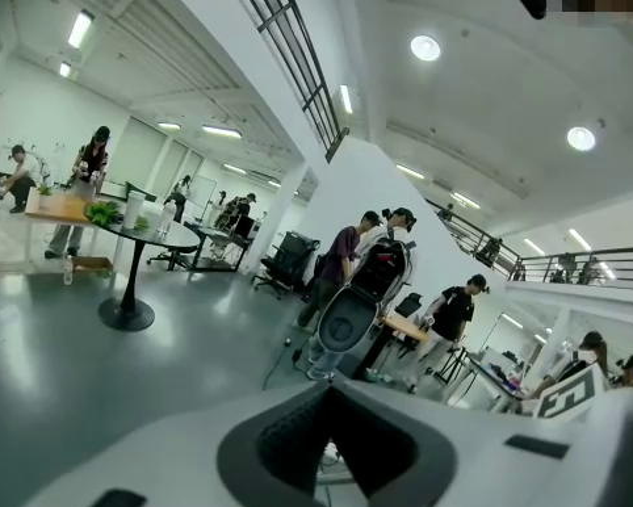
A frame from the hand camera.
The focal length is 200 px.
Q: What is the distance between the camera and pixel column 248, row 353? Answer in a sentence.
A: Seen from the camera, pixel column 248, row 353 lies at a depth of 1.51 m.
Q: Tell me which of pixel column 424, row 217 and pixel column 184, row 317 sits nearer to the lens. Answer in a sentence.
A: In this photo, of pixel column 424, row 217 and pixel column 184, row 317, the one closer to the camera is pixel column 184, row 317.
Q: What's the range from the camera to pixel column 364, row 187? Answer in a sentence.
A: The camera is separated from pixel column 364, row 187 by 3.90 m.
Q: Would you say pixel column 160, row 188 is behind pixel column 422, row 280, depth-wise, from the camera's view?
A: Yes
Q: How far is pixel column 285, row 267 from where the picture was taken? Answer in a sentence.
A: The camera depth at pixel column 285, row 267 is 3.28 m.
